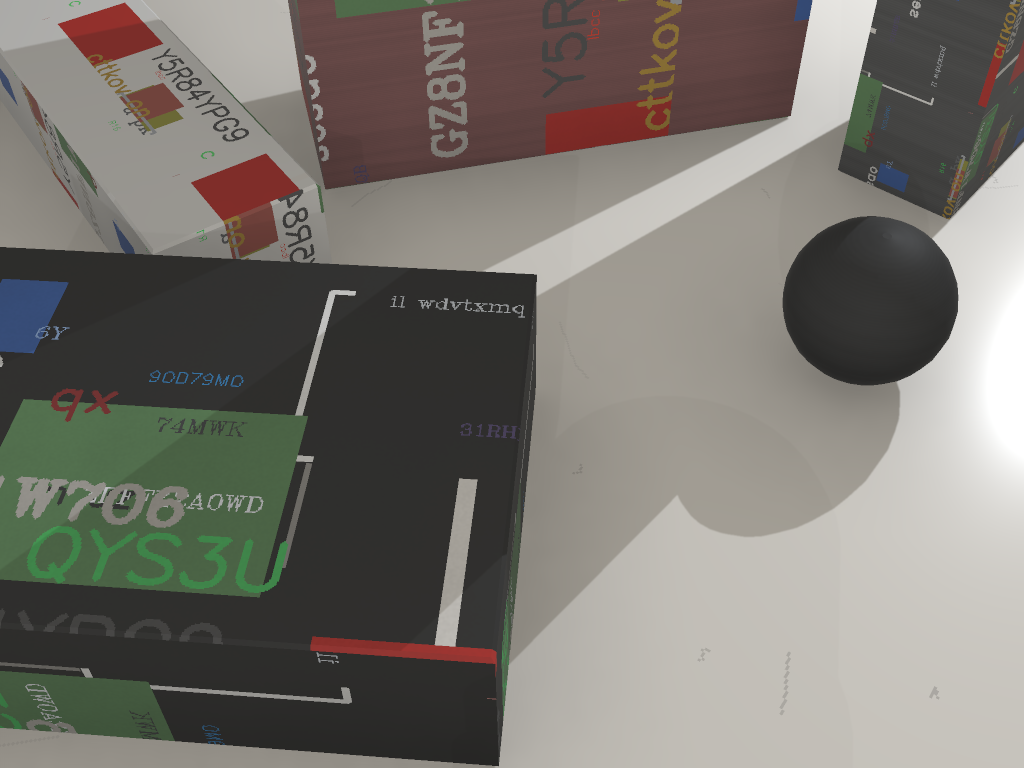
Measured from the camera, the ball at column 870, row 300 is 28.7 centimetres away.
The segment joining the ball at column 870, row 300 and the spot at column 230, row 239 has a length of 16.1 centimetres.
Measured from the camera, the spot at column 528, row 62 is 35.9 centimetres away.
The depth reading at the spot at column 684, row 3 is 35.8 centimetres.
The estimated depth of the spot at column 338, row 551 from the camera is 23.1 centimetres.
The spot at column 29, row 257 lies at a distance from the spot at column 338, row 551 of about 11.9 centimetres.
